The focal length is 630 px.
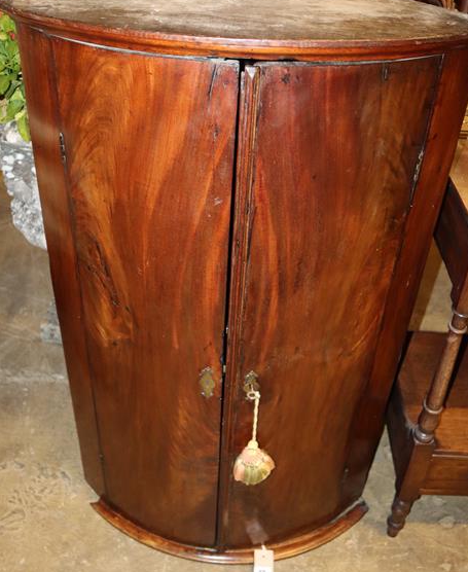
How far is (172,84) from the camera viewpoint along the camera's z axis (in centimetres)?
86

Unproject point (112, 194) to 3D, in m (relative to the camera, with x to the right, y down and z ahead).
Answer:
(-0.20, -0.15, 1.02)

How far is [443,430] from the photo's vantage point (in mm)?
1512

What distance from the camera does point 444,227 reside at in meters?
1.30

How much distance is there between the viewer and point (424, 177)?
41.1 inches

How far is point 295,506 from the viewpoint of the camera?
1.48m

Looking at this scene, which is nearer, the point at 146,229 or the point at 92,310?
the point at 146,229

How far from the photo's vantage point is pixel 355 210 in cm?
101

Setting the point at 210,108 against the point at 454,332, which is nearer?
the point at 210,108

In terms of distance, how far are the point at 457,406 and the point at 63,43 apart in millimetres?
1237

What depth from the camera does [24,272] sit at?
2.54m

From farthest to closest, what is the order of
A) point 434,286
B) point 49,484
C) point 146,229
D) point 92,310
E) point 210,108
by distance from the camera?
1. point 434,286
2. point 49,484
3. point 92,310
4. point 146,229
5. point 210,108

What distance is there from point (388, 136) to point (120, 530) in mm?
1178

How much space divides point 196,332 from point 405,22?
2.00 feet

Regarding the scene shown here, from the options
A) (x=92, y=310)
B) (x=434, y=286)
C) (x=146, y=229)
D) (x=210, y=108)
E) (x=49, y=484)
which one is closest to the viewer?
(x=210, y=108)

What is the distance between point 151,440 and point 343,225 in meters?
0.64

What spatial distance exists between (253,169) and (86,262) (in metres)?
0.40

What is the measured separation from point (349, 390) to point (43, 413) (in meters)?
1.06

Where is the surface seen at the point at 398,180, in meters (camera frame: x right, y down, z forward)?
(0.27, -0.17, 1.01)

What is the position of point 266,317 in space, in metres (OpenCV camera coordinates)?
(0.06, 0.05, 1.09)

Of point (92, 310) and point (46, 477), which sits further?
point (46, 477)

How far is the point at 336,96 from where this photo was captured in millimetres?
864

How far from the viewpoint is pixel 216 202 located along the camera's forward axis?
955 millimetres
